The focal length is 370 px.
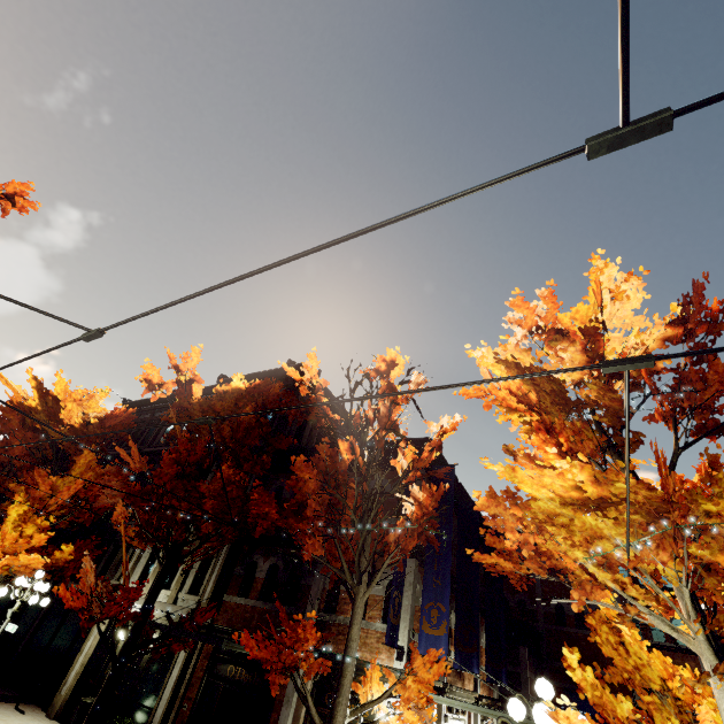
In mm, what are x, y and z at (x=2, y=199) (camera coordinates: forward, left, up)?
(15537, 15159, 6846)

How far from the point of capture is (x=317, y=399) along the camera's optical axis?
32.7 ft

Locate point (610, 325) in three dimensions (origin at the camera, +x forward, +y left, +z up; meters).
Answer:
(6.75, -4.56, 0.66)

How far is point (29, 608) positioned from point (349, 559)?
18326mm

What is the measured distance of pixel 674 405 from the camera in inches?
212

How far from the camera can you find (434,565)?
33.8ft

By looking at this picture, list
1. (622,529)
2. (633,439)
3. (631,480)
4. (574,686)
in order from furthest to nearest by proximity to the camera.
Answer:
1. (574,686)
2. (633,439)
3. (622,529)
4. (631,480)

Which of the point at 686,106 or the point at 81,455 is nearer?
the point at 686,106

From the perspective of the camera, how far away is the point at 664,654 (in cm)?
1835

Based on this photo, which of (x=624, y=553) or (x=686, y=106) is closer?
(x=686, y=106)

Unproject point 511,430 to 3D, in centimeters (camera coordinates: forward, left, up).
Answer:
(778, -317, -145)

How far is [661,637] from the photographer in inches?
744

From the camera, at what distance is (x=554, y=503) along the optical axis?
517 cm

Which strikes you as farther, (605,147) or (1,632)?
(1,632)

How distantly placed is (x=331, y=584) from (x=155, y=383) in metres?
7.77

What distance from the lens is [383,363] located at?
938cm

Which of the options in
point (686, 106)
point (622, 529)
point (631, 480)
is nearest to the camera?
point (686, 106)

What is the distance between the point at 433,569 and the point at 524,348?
721cm

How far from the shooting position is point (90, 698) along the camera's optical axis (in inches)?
458

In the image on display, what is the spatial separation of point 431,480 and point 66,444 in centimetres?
1432

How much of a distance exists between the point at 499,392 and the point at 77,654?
62.0ft

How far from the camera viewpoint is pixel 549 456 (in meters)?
5.01

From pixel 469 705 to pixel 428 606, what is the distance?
217 cm
